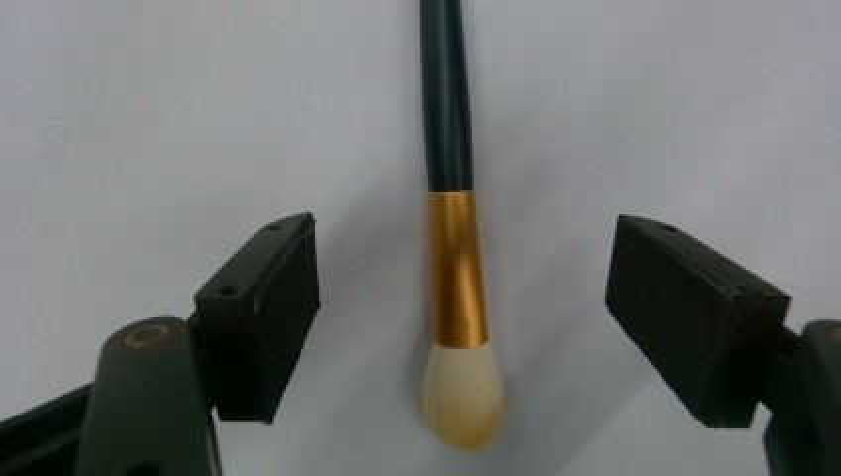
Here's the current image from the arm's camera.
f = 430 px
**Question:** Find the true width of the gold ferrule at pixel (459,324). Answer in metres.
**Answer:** about 0.014 meters

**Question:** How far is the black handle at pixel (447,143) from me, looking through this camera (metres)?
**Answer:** about 0.117 meters

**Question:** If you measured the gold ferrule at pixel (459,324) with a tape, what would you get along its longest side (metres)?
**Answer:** about 0.045 meters

